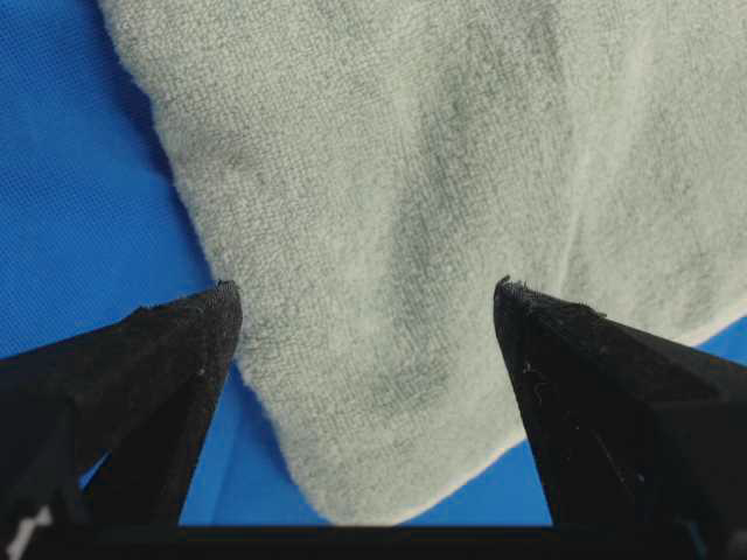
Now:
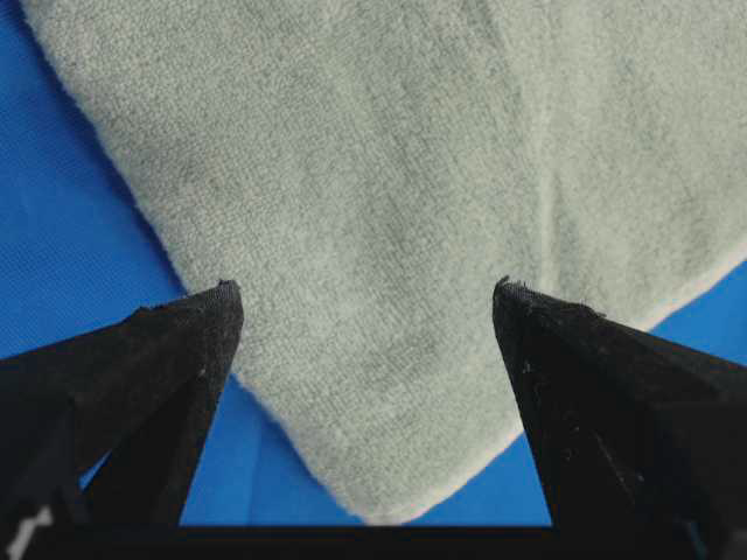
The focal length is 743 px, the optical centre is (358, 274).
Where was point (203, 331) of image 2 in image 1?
on the gripper
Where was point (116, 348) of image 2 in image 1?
on the gripper
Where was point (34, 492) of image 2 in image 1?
on the gripper
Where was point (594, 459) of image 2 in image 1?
on the gripper
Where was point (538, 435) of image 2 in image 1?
on the gripper
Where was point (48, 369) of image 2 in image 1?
on the gripper
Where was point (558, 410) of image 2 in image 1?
on the gripper
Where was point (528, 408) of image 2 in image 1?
on the gripper
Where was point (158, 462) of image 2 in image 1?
on the gripper
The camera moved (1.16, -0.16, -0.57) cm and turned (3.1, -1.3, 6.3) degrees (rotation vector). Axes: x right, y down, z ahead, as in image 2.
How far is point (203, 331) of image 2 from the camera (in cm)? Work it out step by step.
Match in image 1: it moves with the camera, so can't triangulate
Estimated depth ≈ 13.9 cm
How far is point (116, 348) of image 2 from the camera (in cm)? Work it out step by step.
Match in image 1: it moves with the camera, so can't triangulate
Estimated depth ≈ 11.6 cm
